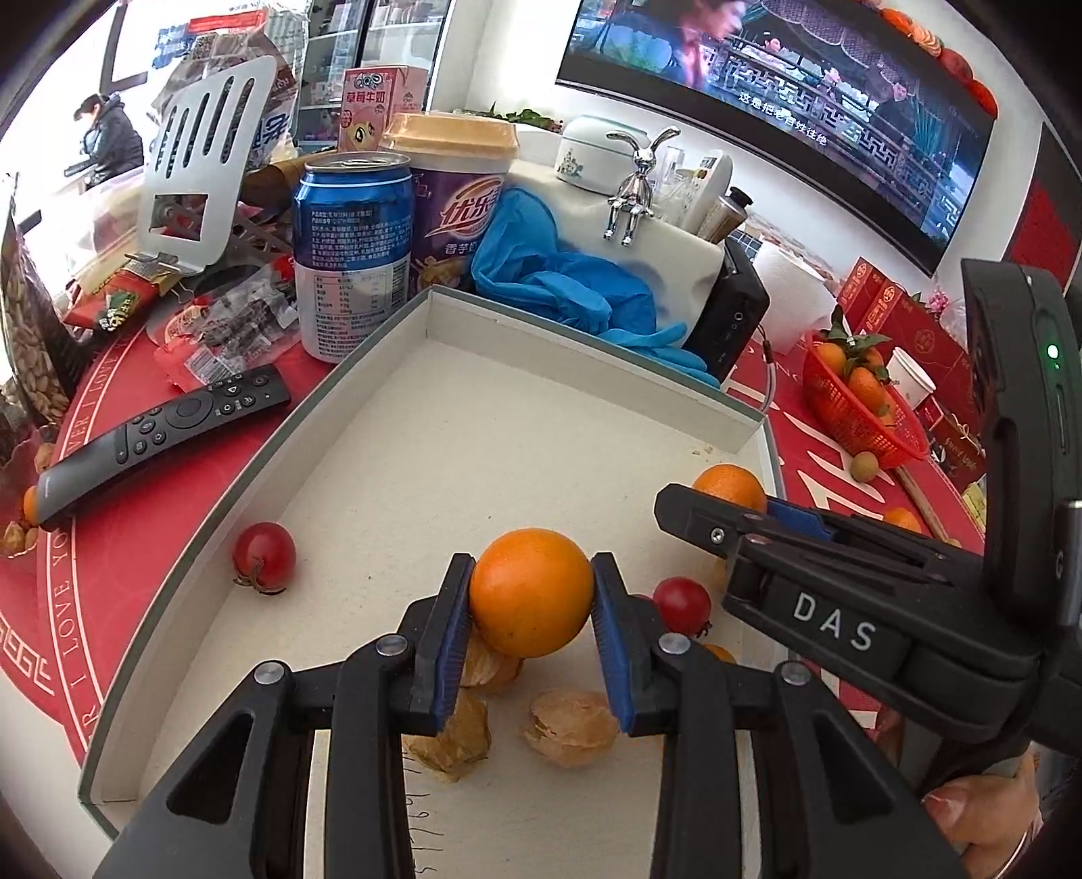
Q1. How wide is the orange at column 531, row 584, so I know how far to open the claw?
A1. about 1.2 inches

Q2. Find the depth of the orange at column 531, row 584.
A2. about 3.8 inches

